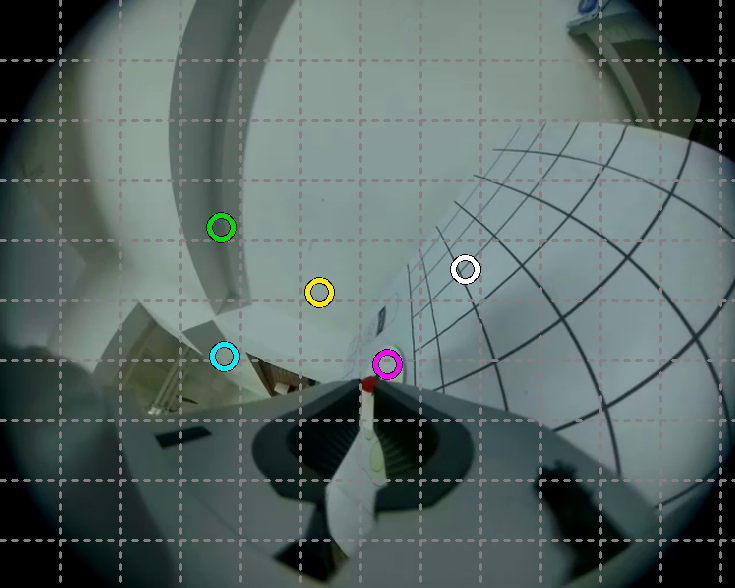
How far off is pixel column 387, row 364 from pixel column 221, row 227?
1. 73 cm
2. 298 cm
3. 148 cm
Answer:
1
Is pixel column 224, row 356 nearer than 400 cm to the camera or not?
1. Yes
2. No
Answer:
1
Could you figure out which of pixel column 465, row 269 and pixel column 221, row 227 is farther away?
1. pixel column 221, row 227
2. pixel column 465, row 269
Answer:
1
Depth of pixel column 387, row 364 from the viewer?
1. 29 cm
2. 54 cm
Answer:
1
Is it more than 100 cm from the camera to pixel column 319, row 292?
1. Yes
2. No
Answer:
2
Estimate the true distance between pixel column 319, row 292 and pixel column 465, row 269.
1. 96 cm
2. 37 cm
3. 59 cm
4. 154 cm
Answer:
3
